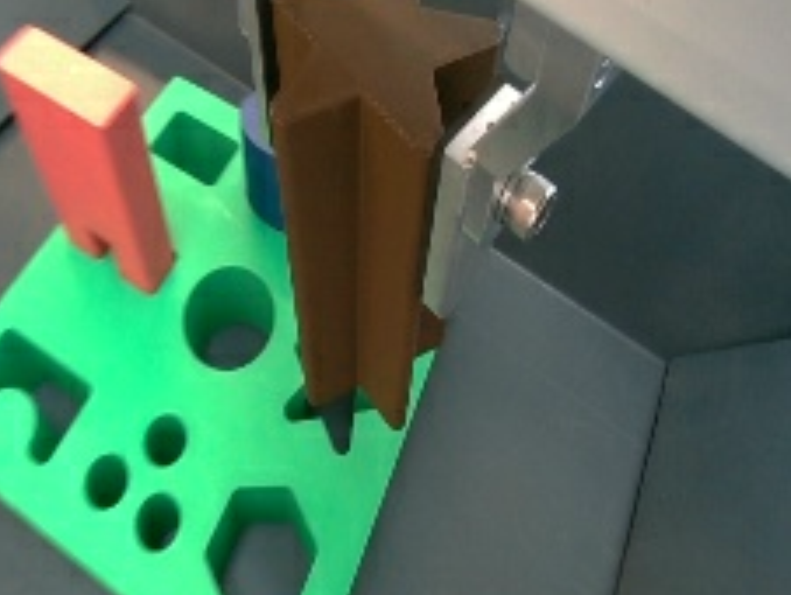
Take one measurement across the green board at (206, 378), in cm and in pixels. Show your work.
True size ≈ 22.8 cm
Edge pixels: (43, 246), (377, 517)
Size in the image = √((377 − 43)² + (517 − 246)²) = 430 px
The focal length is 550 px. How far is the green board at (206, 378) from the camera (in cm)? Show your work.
Distance from the camera = focal length × true size ÷ size in the image = 550 × 22.8 ÷ 430 = 29.2 cm
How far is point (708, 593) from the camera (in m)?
0.28
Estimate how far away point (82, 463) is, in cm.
27.4
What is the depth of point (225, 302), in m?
0.35
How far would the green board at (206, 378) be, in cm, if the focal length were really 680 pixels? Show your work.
Distance from the camera = focal length × true size ÷ size in the image = 680 × 22.8 ÷ 430 = 36.1 cm
